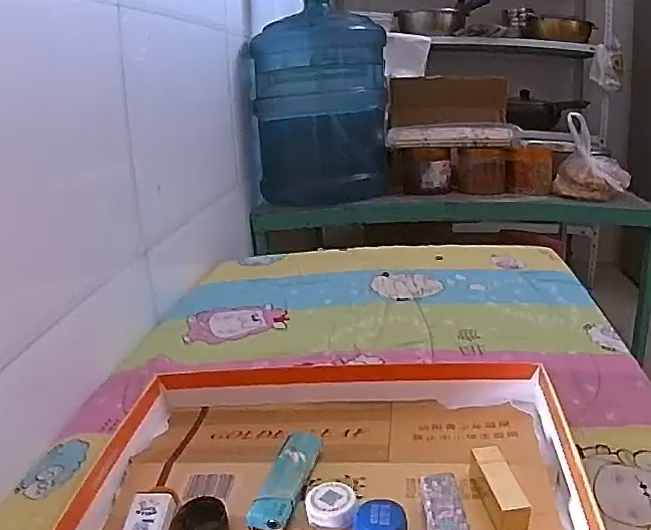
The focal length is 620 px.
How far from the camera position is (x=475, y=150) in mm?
1215

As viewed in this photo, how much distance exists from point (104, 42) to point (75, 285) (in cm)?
27.3

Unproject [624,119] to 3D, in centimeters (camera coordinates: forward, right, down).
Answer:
(214.9, 109.2, -62.9)

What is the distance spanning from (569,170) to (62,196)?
980 mm

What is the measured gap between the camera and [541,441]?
15.13 inches

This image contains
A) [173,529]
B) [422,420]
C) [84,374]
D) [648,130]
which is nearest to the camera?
[173,529]

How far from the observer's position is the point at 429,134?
4.035ft

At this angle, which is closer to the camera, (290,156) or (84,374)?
(84,374)

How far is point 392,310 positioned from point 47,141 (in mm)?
392

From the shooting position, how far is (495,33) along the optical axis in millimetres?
2088

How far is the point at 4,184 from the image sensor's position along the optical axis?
17.81 inches

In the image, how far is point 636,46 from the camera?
202.0 centimetres

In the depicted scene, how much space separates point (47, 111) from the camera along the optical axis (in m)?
0.518

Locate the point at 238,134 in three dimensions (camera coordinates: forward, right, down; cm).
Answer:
(114.4, -16.6, -25.3)

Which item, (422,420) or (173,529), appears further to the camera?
(422,420)

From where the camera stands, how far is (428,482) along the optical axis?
0.327 meters

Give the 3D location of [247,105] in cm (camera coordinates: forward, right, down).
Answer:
(121.6, -16.2, -32.8)

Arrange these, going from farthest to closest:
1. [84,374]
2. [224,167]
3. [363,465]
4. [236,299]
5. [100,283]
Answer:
[224,167]
[236,299]
[100,283]
[84,374]
[363,465]

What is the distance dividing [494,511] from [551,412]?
0.104m

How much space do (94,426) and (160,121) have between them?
44.5cm

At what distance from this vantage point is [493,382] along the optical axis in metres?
0.440

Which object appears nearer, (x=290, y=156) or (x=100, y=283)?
(x=100, y=283)

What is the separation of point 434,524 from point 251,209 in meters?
0.981
